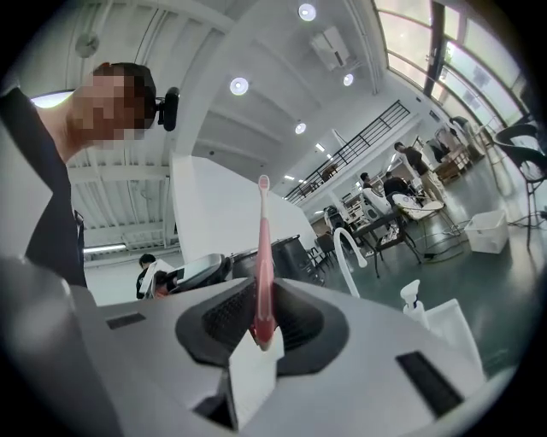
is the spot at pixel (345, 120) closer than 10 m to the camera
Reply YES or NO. YES
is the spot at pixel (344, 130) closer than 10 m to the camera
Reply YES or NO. YES
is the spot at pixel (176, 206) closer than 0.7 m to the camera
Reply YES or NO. NO
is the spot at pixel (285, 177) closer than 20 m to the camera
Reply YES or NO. YES
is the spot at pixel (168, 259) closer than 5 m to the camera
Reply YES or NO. YES
